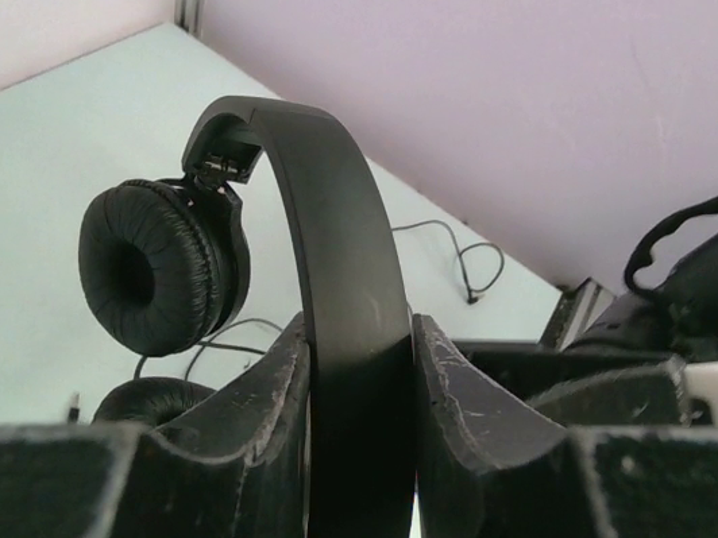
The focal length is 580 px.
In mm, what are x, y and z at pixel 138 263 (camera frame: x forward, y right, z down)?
(219, -82, -2)

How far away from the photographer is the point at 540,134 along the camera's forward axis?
0.723 metres

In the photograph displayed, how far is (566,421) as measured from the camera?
18.4 centimetres

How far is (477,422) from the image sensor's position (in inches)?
3.13

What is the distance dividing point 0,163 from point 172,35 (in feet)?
1.110

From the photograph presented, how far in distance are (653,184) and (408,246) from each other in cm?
30.9

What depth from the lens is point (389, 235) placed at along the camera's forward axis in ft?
0.435

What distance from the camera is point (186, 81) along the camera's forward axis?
81.2 centimetres

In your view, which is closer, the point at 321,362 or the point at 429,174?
the point at 321,362

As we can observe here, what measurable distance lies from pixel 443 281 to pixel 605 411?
0.563 meters

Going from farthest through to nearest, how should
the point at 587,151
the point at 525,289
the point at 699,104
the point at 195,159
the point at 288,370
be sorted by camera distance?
the point at 525,289 > the point at 587,151 > the point at 699,104 > the point at 195,159 > the point at 288,370

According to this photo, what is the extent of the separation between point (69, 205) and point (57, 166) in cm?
6.0

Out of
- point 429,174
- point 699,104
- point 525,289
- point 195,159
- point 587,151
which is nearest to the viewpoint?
point 195,159

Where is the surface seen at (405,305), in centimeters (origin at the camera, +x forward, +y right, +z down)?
(12.7, 1.0, 0.8)

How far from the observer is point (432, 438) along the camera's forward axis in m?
0.093

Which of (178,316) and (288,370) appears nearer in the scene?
(288,370)

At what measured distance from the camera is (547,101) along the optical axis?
69.3 cm

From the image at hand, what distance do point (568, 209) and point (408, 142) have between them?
24.5 cm

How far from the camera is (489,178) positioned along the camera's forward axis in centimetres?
80.0

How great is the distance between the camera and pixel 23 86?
716mm

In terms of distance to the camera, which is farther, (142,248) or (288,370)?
(142,248)

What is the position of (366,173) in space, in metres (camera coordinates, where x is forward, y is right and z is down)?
(0.138, 0.002, -0.023)

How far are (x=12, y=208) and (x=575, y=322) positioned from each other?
26.57 inches
